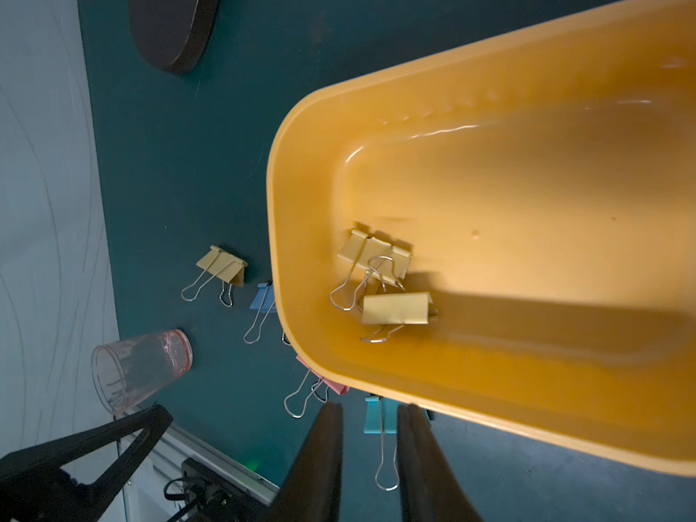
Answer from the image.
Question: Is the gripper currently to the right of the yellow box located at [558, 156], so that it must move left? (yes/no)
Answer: no

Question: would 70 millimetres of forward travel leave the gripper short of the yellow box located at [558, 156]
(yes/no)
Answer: yes

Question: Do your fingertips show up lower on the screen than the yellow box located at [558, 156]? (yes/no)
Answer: yes

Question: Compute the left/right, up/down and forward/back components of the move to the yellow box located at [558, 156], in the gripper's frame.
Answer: right: 113 millimetres, then up: 59 millimetres, then forward: 114 millimetres

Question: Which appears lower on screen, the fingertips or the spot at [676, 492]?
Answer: the spot at [676, 492]

